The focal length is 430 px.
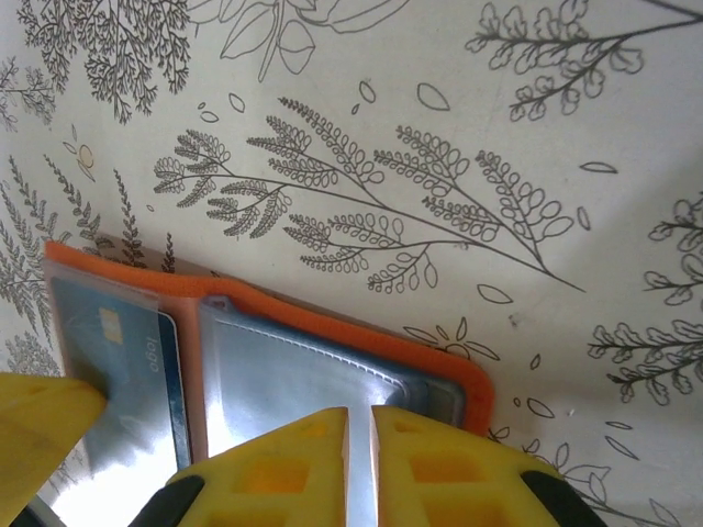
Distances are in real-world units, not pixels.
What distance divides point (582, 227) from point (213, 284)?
89 millimetres

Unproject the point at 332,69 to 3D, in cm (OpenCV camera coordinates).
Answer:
(-0.4, -3.8, 8.3)

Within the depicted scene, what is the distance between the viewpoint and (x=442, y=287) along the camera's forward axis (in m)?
0.08

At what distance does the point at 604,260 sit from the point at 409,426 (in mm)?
44

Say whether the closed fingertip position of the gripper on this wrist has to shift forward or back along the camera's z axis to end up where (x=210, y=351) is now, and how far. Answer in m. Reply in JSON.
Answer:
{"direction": "forward", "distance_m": 0.022}

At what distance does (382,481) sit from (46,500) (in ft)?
1.06

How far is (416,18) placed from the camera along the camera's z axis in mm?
72

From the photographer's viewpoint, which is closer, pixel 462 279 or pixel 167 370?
pixel 462 279

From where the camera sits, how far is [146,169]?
0.404 ft

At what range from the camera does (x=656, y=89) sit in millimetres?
58

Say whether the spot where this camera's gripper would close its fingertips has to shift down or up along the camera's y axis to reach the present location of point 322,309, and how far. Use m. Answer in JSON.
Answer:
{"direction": "up", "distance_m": 0.025}

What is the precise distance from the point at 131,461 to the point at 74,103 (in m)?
0.12

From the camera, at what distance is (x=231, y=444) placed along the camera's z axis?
0.403 ft

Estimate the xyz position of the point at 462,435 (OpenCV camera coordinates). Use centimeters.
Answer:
(1.9, 3.0, 7.4)

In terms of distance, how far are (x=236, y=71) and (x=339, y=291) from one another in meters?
0.06

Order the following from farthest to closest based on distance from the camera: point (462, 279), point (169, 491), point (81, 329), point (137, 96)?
point (81, 329)
point (137, 96)
point (462, 279)
point (169, 491)

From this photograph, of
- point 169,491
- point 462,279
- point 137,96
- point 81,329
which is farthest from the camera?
point 81,329

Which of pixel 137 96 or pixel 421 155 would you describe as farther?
pixel 137 96

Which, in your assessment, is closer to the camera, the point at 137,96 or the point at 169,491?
the point at 169,491

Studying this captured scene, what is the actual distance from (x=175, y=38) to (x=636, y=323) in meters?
0.12

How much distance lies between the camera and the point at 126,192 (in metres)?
0.13

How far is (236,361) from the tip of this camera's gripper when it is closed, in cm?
3.8

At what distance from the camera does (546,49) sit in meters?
0.06

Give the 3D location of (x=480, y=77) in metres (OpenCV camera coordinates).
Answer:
(0.021, -0.030, 0.070)

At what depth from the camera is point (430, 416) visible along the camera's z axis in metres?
0.09

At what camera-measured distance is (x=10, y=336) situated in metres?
0.23

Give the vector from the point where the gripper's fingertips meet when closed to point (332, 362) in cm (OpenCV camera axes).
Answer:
(-0.6, -1.3, 0.2)
